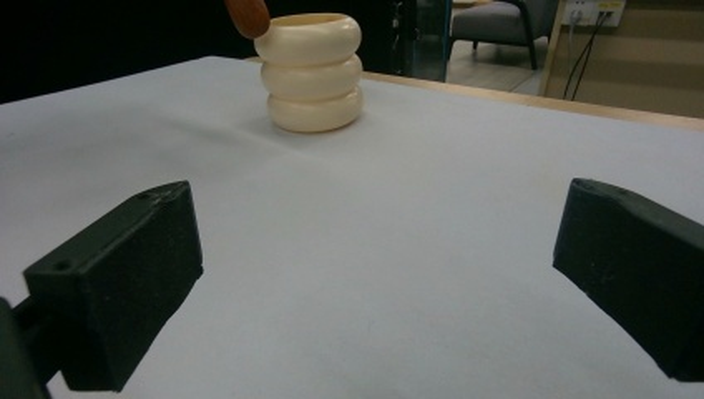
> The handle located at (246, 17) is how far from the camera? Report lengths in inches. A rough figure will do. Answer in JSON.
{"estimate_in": 12}
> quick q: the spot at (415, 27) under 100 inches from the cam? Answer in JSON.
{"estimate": true}
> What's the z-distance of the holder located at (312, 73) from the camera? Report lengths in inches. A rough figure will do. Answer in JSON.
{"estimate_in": 13}
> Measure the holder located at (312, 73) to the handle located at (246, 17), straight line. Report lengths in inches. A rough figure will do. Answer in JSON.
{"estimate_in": 3}
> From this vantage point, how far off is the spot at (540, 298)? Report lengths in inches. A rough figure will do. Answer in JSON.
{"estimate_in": 7}
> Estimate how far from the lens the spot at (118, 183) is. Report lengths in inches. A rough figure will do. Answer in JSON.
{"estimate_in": 12}
